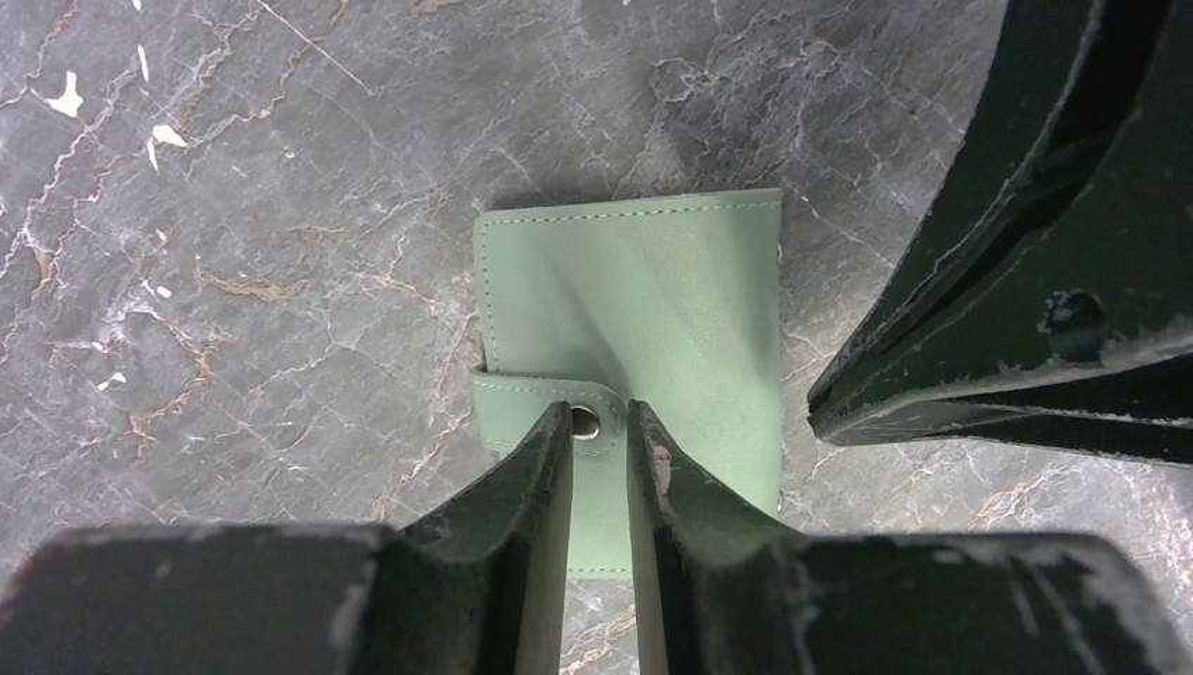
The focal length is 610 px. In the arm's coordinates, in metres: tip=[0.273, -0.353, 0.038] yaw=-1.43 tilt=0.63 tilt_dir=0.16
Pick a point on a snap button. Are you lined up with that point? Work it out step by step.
Snap button: pixel (585, 422)
Going straight down, the gripper lands at: (599, 405)
Gap right in the image ≈ -0.004 m
Gap up in the image ≈ -0.005 m
Image right, in the arm's axes = (cos(yaw), sin(yaw)) = (cos(-1.43), sin(-1.43)) = (0.140, -0.990)
Image up, in the arm's axes = (-sin(yaw), cos(yaw)) = (0.990, 0.140)
Move = gap right × image right + gap up × image up = -0.004 × (0.140, -0.990) + (-0.005) × (0.990, 0.140) = (-0.006, 0.003) m
New position = tip + move = (0.273, -0.353) + (-0.006, 0.003) = (0.267, -0.350) m
Distance to move = √((-0.006)² + 0.003²) = 0.007 m
Lined up (within 0.02 m)? 0.007 < 0.02, so yes
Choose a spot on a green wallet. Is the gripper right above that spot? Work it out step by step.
Green wallet: pixel (628, 296)
Going straight down, the gripper lands at: (599, 405)
Gap right in the image ≈ 0.008 m
Gap up in the image ≈ 0.028 m
Image right, in the arm's axes = (cos(yaw), sin(yaw)) = (cos(-1.43), sin(-1.43)) = (0.140, -0.990)
Image up, in the arm's axes = (-sin(yaw), cos(yaw)) = (0.990, 0.140)
Move = gap right × image right + gap up × image up = 0.008 × (0.140, -0.990) + 0.028 × (0.990, 0.140) = (0.029, -0.004) m
New position = tip + move = (0.273, -0.353) + (0.029, -0.004) = (0.302, -0.357) m
Distance to move = √(0.029² + (-0.004)²) = 0.029 m
Lined up (within 0.02 m)? 0.029 ≥ 0.02, so no
